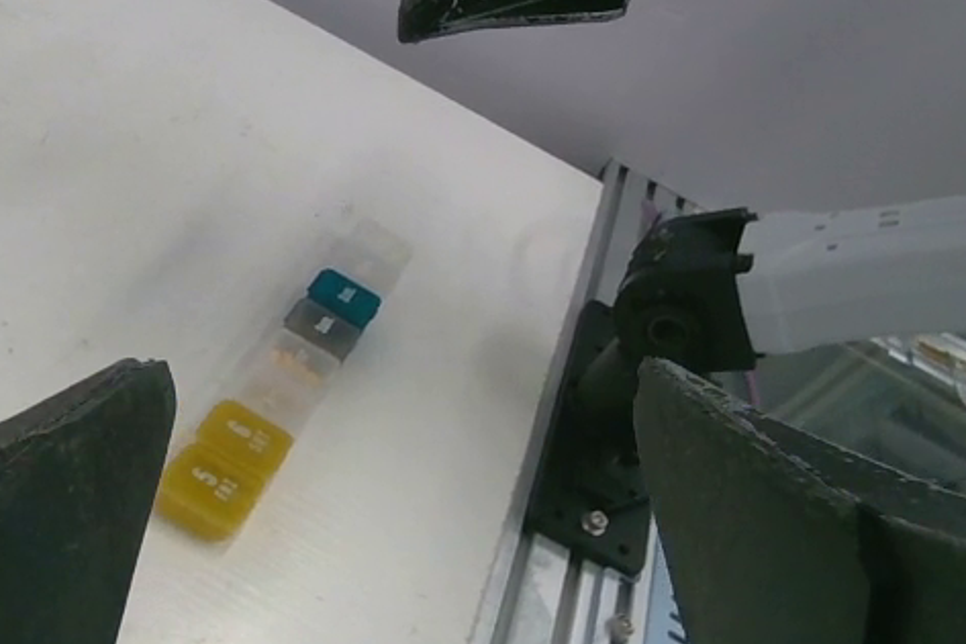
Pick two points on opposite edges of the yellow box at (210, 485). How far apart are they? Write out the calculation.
Physical size ~ 3.4 cm
Edges: (185, 529), (226, 461)
Apparent size = sqrt((226 - 185)**2 + (529 - 461)**2) = 79 px
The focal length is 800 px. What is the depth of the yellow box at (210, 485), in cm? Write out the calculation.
Depth = focal length * physical size / apparent size = 800 * 3.4 / 79 = 34.4 cm
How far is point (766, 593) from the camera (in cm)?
9.4
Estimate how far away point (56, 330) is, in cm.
40.3
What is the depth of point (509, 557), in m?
0.41
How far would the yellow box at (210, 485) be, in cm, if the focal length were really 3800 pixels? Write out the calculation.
Depth = focal length * physical size / apparent size = 3800 * 3.4 / 79 = 163.5 cm
